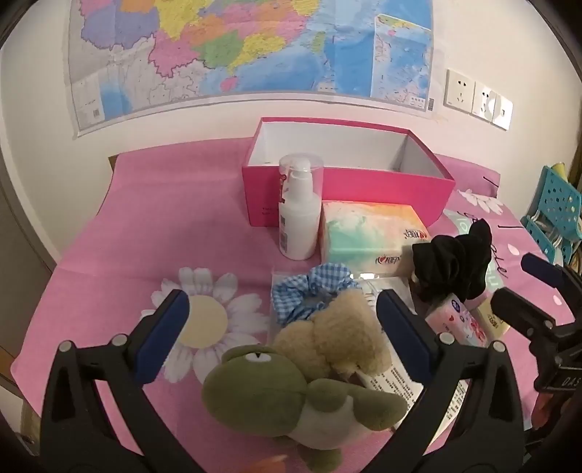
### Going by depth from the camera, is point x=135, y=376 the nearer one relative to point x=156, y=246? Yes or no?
Yes

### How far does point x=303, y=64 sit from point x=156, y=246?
0.389 meters

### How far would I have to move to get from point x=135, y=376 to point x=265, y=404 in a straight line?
0.075 meters

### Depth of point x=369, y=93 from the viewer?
0.351 meters

